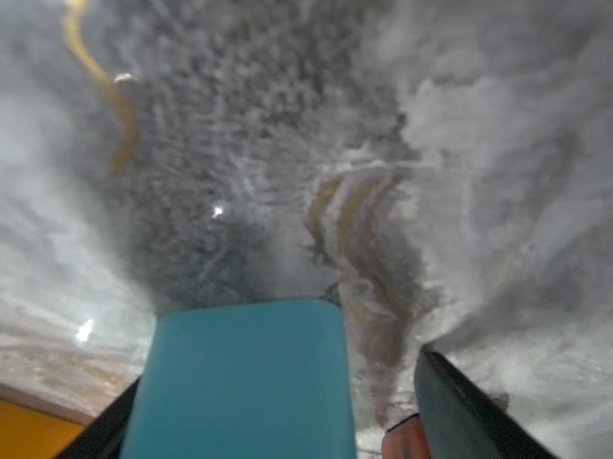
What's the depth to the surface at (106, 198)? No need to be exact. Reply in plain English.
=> The surface at (106, 198) lies at roughly 2 in from the camera.
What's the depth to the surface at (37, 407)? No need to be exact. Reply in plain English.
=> The surface at (37, 407) lies at roughly 5 in from the camera.
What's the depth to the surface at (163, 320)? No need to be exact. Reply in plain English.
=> The surface at (163, 320) lies at roughly 3 in from the camera.
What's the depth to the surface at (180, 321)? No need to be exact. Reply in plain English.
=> The surface at (180, 321) lies at roughly 3 in from the camera.
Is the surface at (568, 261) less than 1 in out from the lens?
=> no
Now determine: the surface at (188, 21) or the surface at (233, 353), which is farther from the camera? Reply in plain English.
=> Of the surface at (188, 21) and the surface at (233, 353), the more remote from the camera is the surface at (233, 353).
